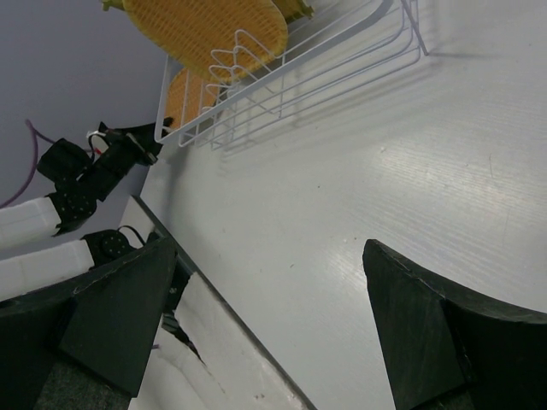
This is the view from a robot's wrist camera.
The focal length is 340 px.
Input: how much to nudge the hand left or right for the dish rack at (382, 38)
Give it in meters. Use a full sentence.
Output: In the left-right direction, the dish rack at (382, 38) is displaced from the claw by 0.120 m right.
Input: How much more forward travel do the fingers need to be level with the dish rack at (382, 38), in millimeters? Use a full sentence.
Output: The approach depth from the fingertips to the dish rack at (382, 38) is about 310 mm.
